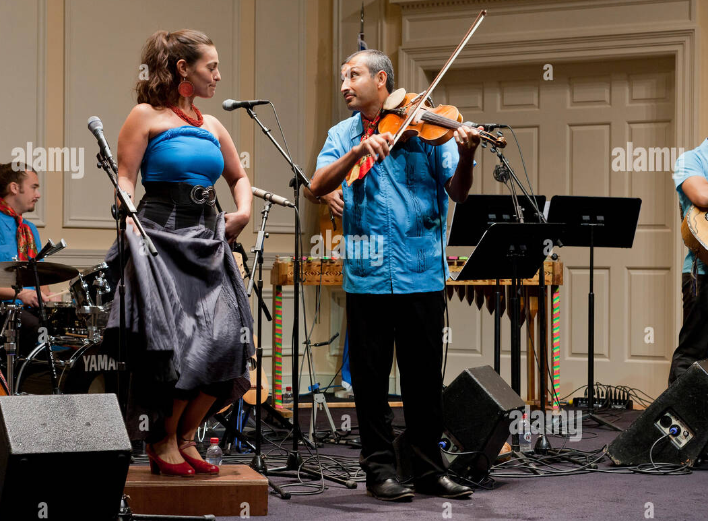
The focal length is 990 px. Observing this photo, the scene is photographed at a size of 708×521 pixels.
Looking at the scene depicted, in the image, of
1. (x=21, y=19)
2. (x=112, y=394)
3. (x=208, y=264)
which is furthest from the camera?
(x=21, y=19)

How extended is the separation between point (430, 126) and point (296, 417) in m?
1.47

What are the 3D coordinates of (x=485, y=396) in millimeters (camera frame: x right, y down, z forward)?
(566, 586, 4255)

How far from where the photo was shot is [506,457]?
15.0ft

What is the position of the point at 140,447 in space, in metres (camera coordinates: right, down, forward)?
(-1.14, 1.00, 5.27)

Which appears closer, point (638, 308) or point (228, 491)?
point (228, 491)

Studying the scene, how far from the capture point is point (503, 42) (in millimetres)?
7907

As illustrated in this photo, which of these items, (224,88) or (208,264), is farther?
(224,88)

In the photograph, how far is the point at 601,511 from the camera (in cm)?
379

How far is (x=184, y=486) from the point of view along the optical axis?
3.59 metres

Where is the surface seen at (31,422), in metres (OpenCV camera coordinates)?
(-0.92, 0.46, 2.81)

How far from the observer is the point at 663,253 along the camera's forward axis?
7.67m

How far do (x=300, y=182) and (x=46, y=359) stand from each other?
1.93 meters

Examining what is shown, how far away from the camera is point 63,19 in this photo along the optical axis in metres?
7.16

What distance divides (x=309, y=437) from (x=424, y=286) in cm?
218

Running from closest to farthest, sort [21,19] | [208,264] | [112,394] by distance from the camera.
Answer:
[112,394] → [208,264] → [21,19]

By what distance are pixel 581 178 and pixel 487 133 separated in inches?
182

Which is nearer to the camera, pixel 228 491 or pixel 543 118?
pixel 228 491

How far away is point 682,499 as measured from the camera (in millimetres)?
4062

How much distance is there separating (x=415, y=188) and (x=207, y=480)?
138cm

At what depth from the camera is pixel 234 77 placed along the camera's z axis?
7.92 m

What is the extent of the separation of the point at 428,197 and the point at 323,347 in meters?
4.57

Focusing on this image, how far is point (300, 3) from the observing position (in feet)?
27.2
